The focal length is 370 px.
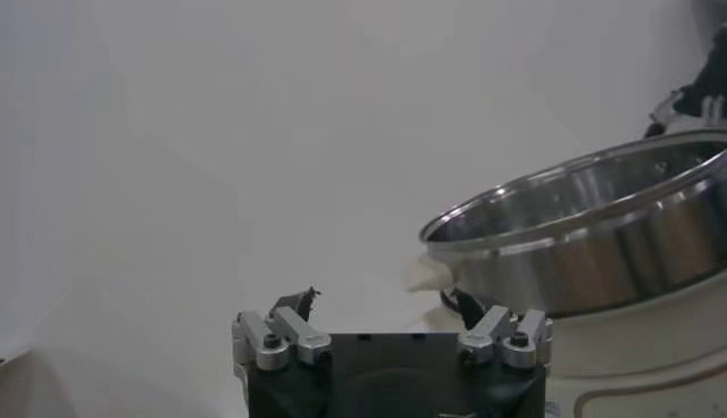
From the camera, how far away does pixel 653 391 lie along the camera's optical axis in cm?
26.6

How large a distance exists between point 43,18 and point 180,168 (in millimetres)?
303

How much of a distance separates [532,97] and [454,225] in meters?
0.44

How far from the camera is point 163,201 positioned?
643mm

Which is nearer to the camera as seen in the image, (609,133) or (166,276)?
(166,276)

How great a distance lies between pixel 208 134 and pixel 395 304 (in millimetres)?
466

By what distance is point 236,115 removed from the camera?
65.4cm

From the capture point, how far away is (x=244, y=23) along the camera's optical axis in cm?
64.3

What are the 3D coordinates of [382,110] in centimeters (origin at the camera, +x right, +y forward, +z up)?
(3.1, 70.1, 18.7)

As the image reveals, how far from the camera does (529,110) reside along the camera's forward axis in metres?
0.75

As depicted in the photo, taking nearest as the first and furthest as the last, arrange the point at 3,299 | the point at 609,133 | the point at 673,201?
1. the point at 673,201
2. the point at 3,299
3. the point at 609,133

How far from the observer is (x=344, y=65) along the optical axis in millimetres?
683

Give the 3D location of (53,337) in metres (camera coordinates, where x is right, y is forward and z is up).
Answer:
(-0.532, 0.631, -0.217)

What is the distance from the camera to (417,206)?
2.378ft

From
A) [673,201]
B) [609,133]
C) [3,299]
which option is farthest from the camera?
[609,133]

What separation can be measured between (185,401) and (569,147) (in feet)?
2.95

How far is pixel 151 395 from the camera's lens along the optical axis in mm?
665

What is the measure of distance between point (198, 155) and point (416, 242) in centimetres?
42.9

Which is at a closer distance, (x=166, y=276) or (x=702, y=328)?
(x=702, y=328)

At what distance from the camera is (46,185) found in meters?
0.61

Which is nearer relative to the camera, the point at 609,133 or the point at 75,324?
the point at 75,324

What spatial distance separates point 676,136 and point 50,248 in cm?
88.9

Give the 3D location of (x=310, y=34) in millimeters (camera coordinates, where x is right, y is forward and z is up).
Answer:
(-98, 666, 315)
